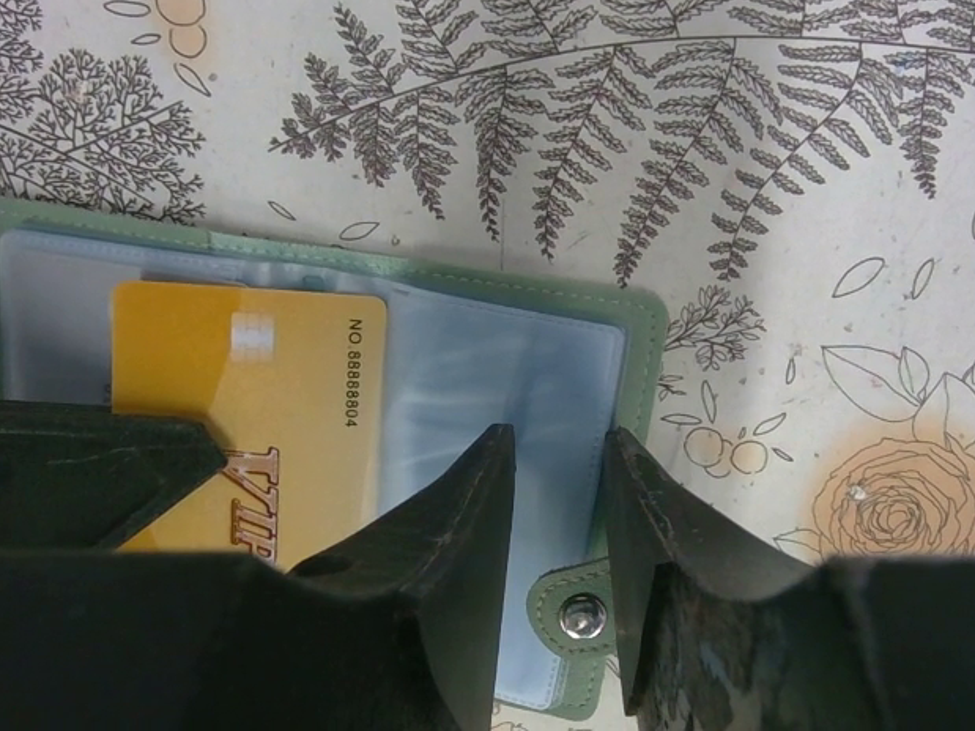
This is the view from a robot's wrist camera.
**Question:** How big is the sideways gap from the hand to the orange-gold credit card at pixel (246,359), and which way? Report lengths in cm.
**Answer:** 6.7 cm to the left

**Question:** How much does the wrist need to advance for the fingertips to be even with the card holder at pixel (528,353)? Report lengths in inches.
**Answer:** 0.7 in

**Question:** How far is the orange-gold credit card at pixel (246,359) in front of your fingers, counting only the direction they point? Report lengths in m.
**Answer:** 0.012 m

